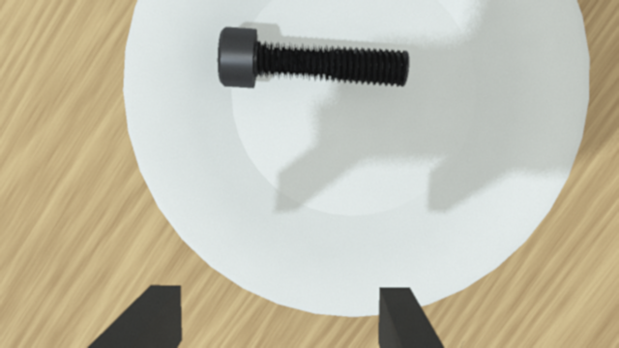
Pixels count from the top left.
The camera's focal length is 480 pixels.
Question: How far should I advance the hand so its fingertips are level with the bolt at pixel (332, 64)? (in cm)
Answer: It's 6.7 cm.

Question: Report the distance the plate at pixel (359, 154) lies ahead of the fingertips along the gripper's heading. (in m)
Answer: Still 0.088 m.

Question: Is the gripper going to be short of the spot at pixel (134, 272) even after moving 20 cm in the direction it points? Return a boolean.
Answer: False

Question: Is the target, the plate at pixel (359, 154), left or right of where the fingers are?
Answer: Right, I think.

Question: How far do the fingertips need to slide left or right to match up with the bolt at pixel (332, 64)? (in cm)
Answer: Estimate: 1.7 cm right.

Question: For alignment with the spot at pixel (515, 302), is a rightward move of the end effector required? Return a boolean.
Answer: True

